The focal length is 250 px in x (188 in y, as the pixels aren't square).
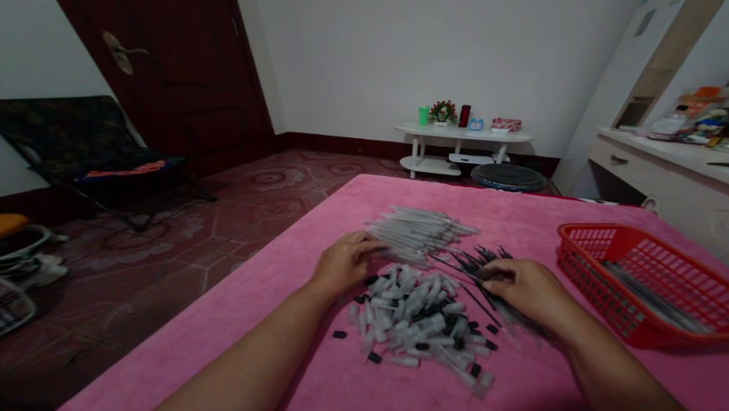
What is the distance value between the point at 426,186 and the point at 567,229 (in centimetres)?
39.5

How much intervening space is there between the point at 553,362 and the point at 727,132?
4.651ft

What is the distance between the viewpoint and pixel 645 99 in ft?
2.903

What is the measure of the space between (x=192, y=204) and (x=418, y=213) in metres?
1.835

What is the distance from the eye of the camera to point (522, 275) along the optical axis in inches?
10.47

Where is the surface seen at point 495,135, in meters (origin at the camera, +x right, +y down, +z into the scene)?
(0.978, -0.688, 1.655)

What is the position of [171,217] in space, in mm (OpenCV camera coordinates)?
(-1083, 82, 1685)

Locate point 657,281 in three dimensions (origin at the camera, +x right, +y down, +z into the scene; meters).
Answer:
(0.445, 0.157, 0.315)

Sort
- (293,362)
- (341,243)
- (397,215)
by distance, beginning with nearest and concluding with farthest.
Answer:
(293,362)
(341,243)
(397,215)

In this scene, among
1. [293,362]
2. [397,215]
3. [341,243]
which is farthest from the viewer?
[397,215]

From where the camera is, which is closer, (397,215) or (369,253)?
(369,253)

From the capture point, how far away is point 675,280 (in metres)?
0.292

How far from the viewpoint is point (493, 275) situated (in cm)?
31.8

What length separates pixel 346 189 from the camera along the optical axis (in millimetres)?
686

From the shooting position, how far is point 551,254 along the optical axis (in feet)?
1.336

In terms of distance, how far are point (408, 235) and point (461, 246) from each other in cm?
10.6

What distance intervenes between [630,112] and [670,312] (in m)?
1.381

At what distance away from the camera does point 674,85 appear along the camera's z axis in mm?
798

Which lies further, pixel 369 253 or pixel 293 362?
pixel 369 253

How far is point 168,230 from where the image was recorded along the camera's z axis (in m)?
1.579

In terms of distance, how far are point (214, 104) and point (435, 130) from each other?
1726 mm

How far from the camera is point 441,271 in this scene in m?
0.401

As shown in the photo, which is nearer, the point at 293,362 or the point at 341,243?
the point at 293,362
